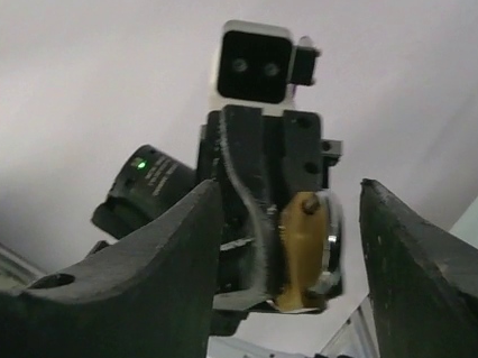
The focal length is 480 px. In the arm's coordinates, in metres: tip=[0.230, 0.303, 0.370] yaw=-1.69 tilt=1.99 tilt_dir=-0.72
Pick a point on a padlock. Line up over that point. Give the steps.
Padlock: at (302, 249)
Going straight down, the gripper lands at: (313, 207)
Gap right in the image ≈ -0.012 m
Gap up in the image ≈ -0.004 m
Image right, in the arm's axes = (cos(yaw), sin(yaw)) = (cos(-1.69), sin(-1.69)) = (-0.119, -0.993)
Image up, in the arm's axes = (-sin(yaw), cos(yaw)) = (0.993, -0.119)
Move = gap right * image right + gap up * image up = -0.012 * (-0.119, -0.993) + (-0.004) * (0.993, -0.119) = (-0.003, 0.012) m
New position = tip + move = (0.230, 0.303) + (-0.003, 0.012) = (0.227, 0.315) m
Length of the move = sqrt((-0.003)^2 + 0.012^2) = 0.012 m
Already lined up (within 0.02 m)? 0.012 < 0.02, so yes
